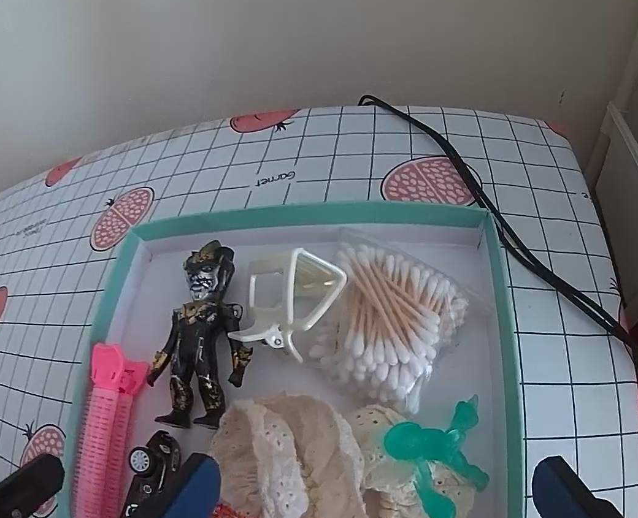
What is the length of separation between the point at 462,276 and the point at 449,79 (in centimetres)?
26.3

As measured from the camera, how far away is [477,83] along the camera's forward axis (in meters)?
0.35

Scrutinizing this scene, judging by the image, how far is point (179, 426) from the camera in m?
0.17

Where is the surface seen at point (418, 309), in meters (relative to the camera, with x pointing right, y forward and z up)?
(0.045, 0.164, -0.022)

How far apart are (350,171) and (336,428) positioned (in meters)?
0.19

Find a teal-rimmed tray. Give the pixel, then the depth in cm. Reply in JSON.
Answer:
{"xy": [499, 306], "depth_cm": 16.7}

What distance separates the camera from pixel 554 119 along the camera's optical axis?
1.133 ft

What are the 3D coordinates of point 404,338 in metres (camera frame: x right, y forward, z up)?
(0.037, 0.156, -0.034)

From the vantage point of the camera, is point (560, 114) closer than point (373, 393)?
No

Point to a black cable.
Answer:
(520,245)

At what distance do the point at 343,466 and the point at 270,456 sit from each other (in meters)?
0.03

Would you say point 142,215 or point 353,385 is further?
point 142,215

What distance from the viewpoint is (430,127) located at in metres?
0.29

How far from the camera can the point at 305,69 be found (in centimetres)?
37.8

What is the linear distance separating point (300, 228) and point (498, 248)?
113mm

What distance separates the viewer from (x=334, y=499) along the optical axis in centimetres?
11.1

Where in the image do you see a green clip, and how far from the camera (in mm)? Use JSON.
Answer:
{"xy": [431, 457], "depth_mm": 123}

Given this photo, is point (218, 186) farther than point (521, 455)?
Yes

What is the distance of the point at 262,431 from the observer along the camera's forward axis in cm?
12.5

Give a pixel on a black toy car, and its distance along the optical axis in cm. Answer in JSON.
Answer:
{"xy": [152, 475], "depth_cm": 13.8}

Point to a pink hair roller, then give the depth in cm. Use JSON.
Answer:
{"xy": [106, 435], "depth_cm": 16.2}

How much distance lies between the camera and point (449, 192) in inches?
9.66
